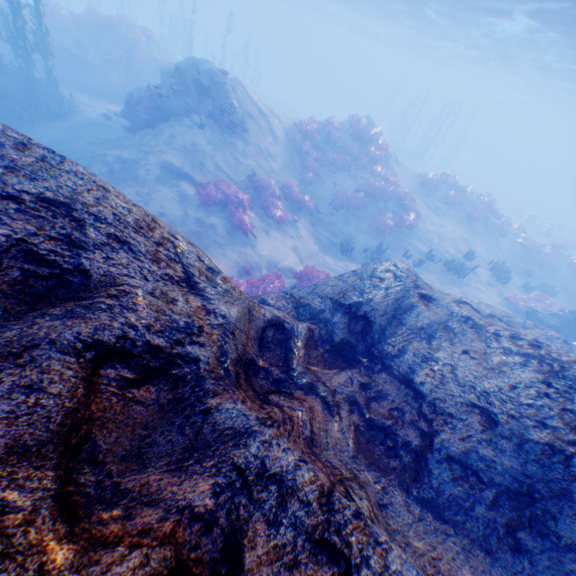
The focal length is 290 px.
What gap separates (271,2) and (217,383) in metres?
80.2

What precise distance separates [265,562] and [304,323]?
3.19 metres

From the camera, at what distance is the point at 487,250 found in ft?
66.9

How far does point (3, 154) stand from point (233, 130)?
14080mm

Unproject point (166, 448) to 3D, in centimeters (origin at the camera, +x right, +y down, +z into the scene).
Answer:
(-94, 123, 221)

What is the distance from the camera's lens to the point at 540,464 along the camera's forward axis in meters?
3.57

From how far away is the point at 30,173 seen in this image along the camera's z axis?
90.2 inches

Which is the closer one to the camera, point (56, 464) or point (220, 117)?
point (56, 464)

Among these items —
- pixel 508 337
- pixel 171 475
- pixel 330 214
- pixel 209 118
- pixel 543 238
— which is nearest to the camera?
pixel 171 475

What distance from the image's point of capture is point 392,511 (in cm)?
326

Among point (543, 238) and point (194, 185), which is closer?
point (194, 185)

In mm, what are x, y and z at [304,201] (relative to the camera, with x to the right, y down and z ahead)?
(917, -4783, 15859)

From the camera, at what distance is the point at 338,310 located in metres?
5.42

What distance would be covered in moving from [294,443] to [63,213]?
2.87m

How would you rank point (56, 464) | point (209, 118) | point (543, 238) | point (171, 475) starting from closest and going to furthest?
point (56, 464), point (171, 475), point (209, 118), point (543, 238)

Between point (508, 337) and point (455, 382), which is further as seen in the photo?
point (508, 337)

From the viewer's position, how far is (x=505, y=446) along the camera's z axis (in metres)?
3.83

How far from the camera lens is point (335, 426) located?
12.2 ft

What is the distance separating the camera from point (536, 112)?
211 ft

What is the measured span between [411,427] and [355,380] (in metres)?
1.02

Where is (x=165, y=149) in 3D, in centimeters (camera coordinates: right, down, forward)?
(-563, -633, 1320)

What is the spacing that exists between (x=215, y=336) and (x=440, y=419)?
358 cm

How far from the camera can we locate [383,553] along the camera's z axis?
2070 mm
